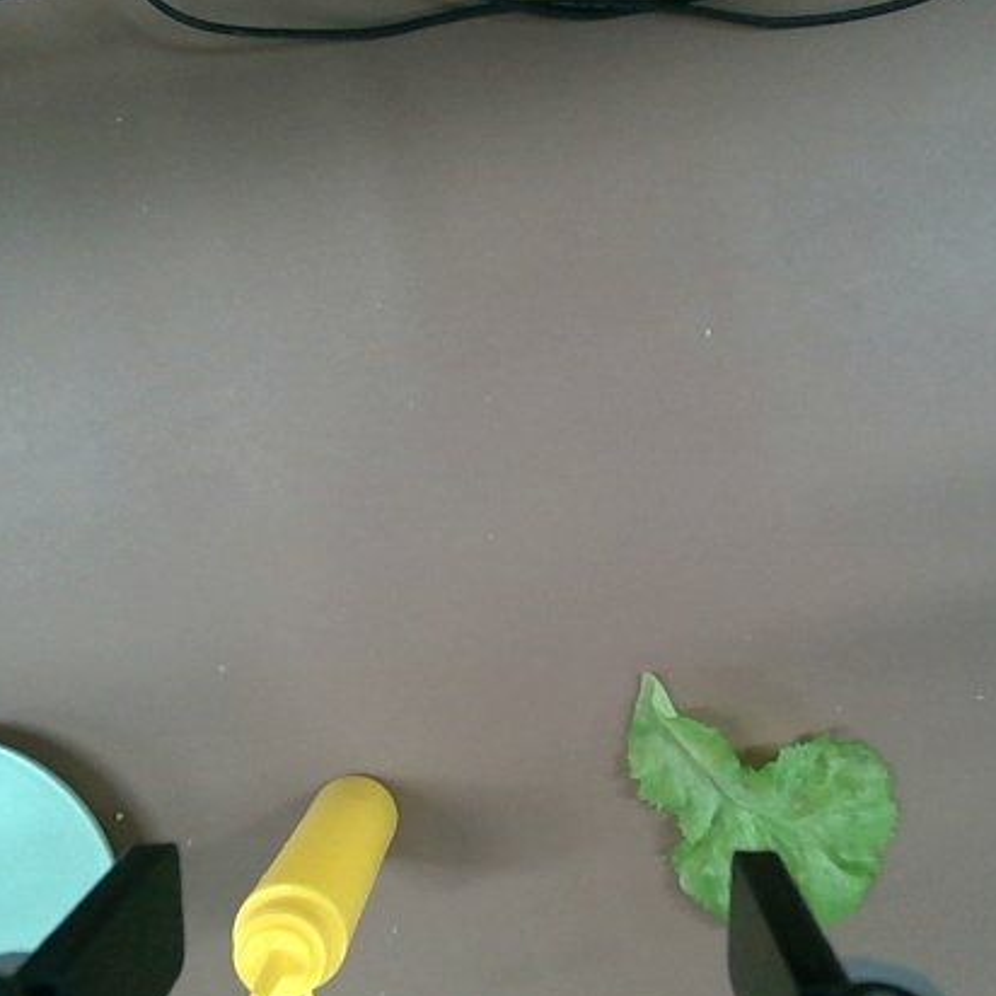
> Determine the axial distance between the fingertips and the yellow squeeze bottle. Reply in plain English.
To be level with the yellow squeeze bottle, the gripper must still advance 7.9 in.
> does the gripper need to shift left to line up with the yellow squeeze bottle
yes
